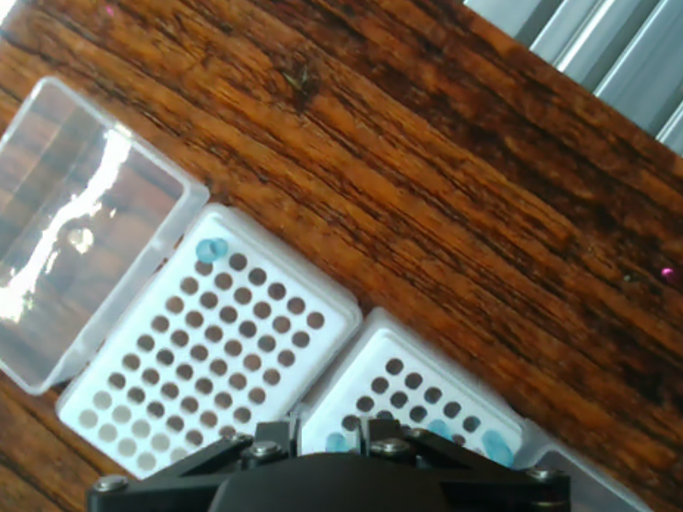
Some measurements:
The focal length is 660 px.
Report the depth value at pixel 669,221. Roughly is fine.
34 centimeters
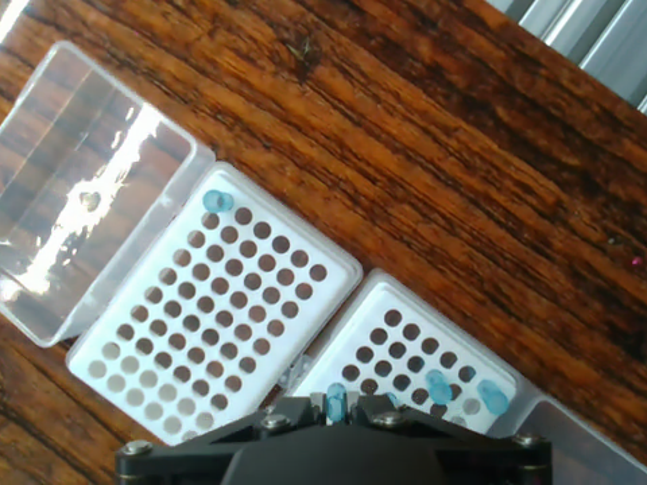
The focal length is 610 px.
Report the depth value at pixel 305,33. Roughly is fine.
32 centimeters
